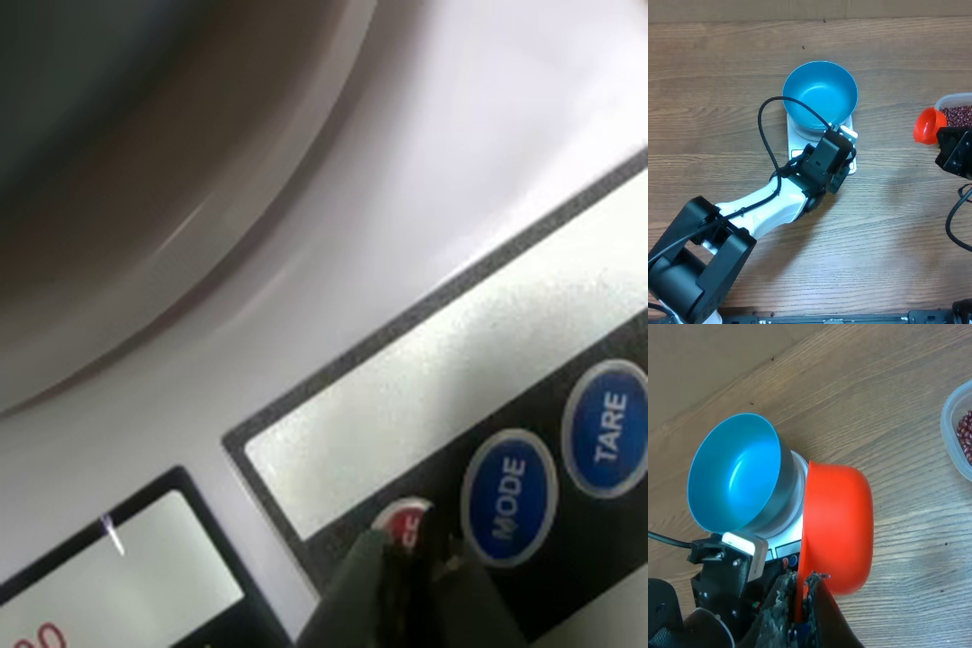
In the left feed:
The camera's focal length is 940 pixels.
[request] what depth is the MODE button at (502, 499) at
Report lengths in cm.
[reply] roughly 10.8 centimetres
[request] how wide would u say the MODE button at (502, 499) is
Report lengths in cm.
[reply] roughly 1.1 centimetres
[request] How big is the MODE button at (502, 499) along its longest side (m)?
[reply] roughly 0.016 metres
